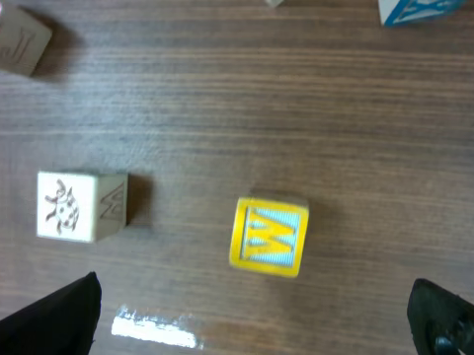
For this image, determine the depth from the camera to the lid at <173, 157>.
The camera can't see the lid from here.
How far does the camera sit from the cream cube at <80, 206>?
around 5.7 inches
